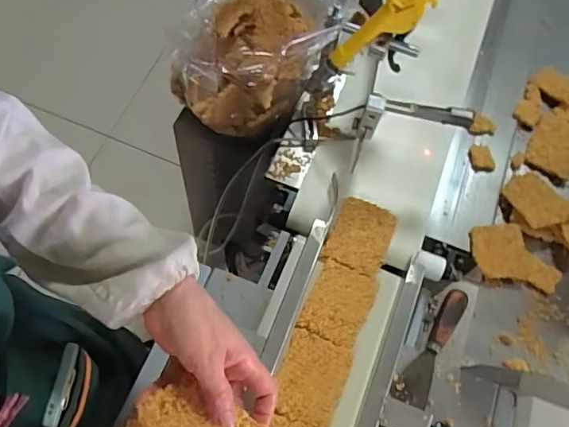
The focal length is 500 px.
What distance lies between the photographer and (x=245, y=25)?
0.687 meters

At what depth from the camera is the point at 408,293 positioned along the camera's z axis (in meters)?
0.561

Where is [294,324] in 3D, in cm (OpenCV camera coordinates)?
(1.1, 12.0, 53.7)

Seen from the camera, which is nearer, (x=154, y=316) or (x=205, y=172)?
(x=154, y=316)

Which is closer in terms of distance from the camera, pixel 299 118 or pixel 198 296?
pixel 198 296

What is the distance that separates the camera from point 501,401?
53.7cm

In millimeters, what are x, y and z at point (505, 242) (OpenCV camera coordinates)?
(267, 35, 604)

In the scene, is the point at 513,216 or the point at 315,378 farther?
the point at 513,216

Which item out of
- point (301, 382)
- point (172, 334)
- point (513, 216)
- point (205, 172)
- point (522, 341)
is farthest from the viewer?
point (205, 172)

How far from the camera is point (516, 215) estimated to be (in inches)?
24.89

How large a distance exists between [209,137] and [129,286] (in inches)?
18.35

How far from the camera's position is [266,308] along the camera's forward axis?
0.553 meters

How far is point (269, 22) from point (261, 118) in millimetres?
122

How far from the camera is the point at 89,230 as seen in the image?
382mm

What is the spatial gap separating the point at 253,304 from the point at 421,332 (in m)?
0.199

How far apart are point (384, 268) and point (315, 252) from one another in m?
0.090

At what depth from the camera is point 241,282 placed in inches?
22.57

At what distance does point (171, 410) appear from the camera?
378mm

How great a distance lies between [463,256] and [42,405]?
0.478m

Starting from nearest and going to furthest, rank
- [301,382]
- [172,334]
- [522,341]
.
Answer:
[172,334] → [301,382] → [522,341]

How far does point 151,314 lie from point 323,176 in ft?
1.062

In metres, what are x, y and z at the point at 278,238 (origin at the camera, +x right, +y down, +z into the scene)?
(-0.007, 0.032, 0.604)

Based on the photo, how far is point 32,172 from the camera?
0.370 metres
